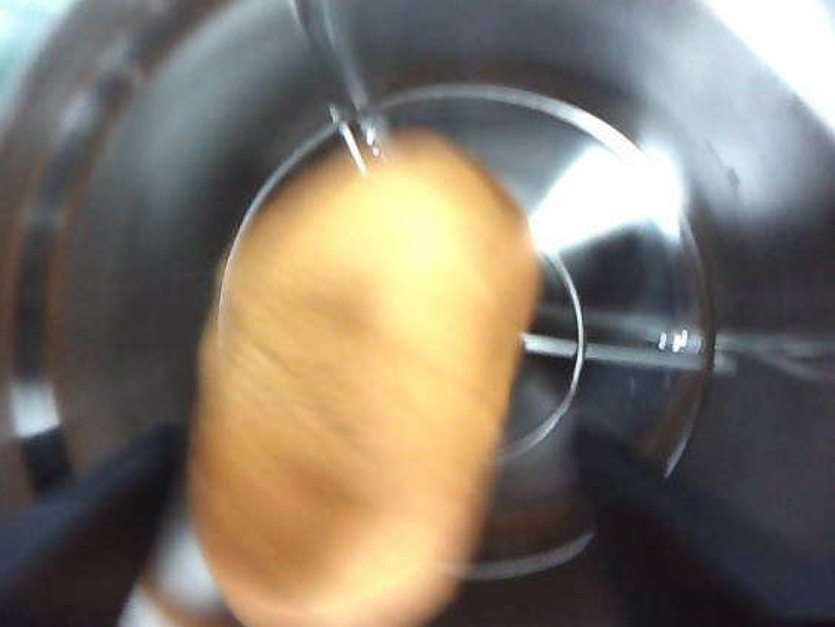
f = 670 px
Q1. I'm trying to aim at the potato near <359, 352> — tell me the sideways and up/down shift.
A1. Left by 0.1 inches, then up by 1.1 inches.

